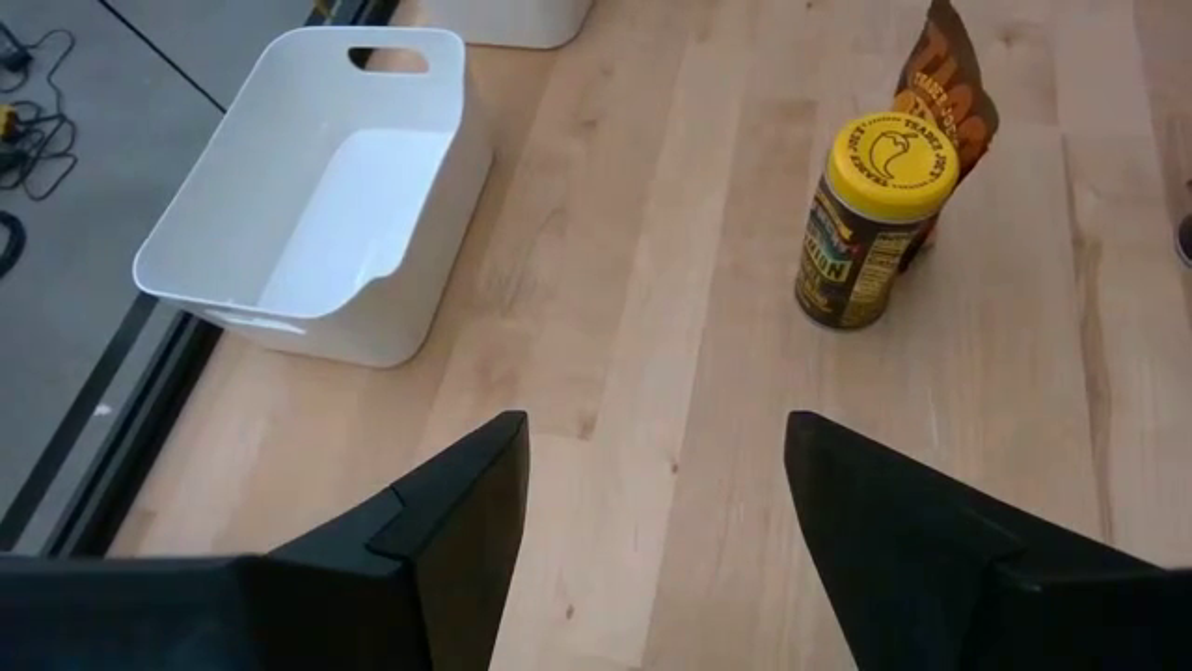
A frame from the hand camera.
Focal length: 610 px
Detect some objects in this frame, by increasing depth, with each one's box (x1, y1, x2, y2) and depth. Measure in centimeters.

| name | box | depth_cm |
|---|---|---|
| yellow-lidded seasoning container | [795, 112, 959, 328] | 23.3 |
| brown snack bag | [892, 0, 998, 270] | 25.8 |
| white plastic bin | [134, 28, 492, 367] | 41.5 |
| black cable | [0, 28, 78, 201] | 189.0 |

